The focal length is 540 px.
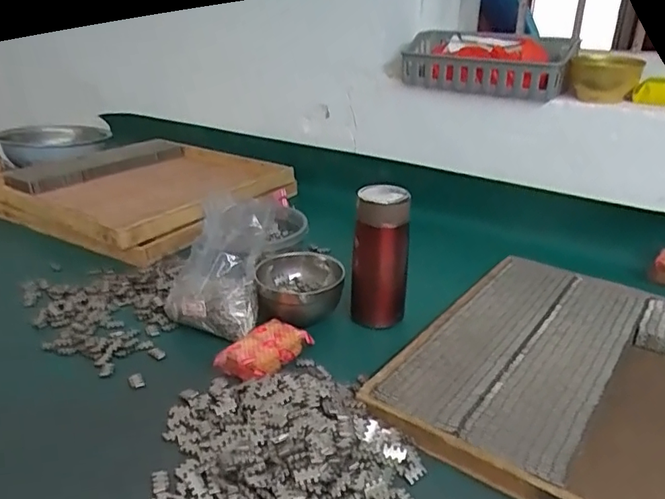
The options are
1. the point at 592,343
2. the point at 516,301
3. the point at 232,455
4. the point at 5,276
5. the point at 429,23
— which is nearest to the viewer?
the point at 232,455

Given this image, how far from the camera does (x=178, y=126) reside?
139.5 centimetres

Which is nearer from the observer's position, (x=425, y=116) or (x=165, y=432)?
(x=165, y=432)

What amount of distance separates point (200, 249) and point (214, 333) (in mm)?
108

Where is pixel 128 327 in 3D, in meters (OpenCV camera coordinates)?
(-0.241, 0.092, 0.639)

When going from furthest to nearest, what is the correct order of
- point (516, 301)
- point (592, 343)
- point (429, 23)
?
point (429, 23) → point (516, 301) → point (592, 343)

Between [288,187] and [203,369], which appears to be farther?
[288,187]

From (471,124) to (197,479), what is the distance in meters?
0.684

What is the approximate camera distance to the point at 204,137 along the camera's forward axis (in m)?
1.329

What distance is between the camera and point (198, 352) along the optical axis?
589 millimetres

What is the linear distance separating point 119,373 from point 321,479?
26.4 centimetres

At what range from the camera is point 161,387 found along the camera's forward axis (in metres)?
0.546

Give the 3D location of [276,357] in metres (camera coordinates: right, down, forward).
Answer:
(-0.058, 0.112, 0.561)

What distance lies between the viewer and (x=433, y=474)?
444mm

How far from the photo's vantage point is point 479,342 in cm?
58.0

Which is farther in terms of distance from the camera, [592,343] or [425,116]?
[425,116]

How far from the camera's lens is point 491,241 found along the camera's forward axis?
923 millimetres

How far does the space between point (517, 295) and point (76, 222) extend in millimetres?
637

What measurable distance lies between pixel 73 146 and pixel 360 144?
72.8cm

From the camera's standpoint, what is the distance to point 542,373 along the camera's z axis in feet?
1.755

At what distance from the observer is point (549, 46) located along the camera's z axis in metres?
0.857

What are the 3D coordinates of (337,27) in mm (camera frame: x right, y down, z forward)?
(7, -324, 787)

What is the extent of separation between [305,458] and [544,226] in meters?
0.609
